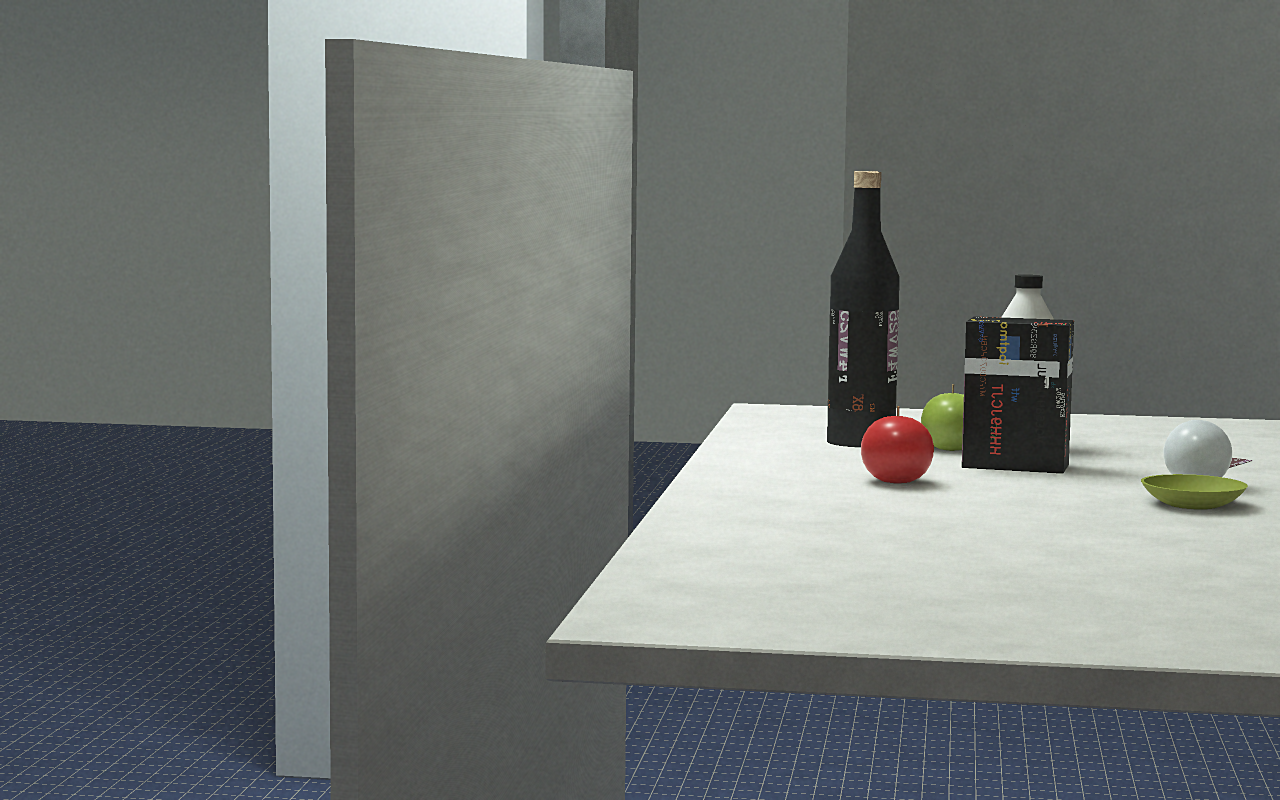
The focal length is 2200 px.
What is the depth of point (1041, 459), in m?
2.269
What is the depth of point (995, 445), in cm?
228.0
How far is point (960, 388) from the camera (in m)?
6.707
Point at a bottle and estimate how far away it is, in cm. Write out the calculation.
Position in the image: (862, 323)
Endpoints: (860, 446), (867, 171)
Size in the image = √((867 - 860)² + (446 - 171)²) = 275 px
True size ≈ 30.1 cm
Depth = focal length × true size / size in the image = 2200 × 30.1 / 275 = 240.8 cm
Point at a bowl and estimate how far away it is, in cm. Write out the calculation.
Position in the image: (1193, 490)
Endpoints: (1148, 491), (1243, 491)
Size in the image = 1243 - 1148 = 95 px
True size ≈ 8.6 cm
Depth = focal length × true size / size in the image = 2200 × 8.6 / 95 = 199.2 cm
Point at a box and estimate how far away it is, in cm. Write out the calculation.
Position in the image: (1017, 394)
Endpoints: (1014, 470), (1020, 318)
Size in the image = √((1020 - 1014)² + (470 - 318)²) = 152 px
True size ≈ 15.8 cm
Depth = focal length × true size / size in the image = 2200 × 15.8 / 152 = 228.7 cm
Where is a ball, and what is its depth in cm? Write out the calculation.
Position in the image: (1198, 449)
Endpoints: (1164, 445), (1231, 449)
Size in the image = √((1231 - 1164)² + (449 - 445)²) = 67 px
True size ≈ 6.4 cm
Depth = focal length × true size / size in the image = 2200 × 6.4 / 67 = 210.1 cm
